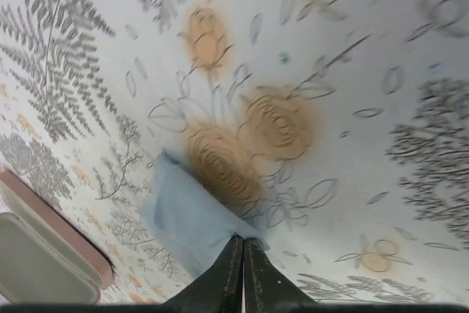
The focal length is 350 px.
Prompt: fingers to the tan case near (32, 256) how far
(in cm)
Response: 36 centimeters.

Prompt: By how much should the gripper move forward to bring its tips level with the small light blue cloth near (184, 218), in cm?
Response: 5 centimeters.

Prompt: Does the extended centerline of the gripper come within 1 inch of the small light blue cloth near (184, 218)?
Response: No.

